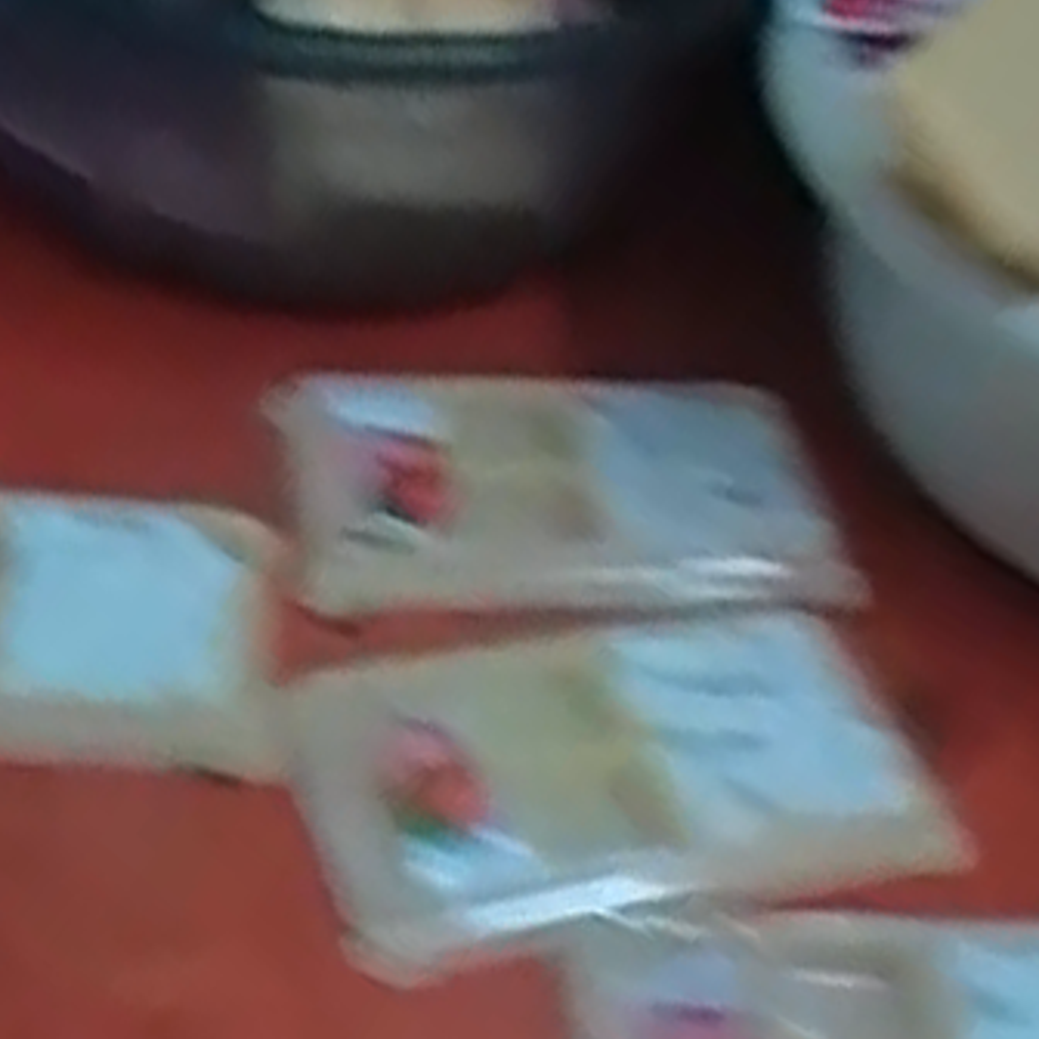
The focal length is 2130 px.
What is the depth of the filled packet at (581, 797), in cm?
46.7
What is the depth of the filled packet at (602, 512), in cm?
53.3
